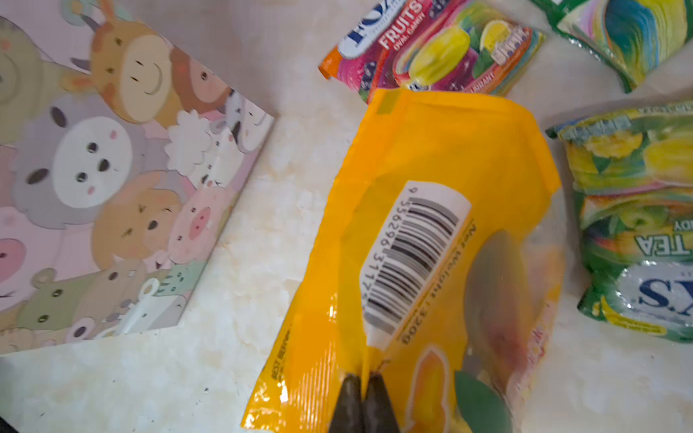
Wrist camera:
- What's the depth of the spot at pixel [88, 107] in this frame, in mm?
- 187 mm.
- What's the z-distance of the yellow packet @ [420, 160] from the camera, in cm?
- 10.9 cm.
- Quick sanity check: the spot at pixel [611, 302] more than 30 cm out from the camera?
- No.
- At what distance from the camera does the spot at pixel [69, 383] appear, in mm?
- 358 mm.
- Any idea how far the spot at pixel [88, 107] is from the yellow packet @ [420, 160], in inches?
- 7.3 in.
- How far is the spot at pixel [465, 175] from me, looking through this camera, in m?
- 0.107 m.
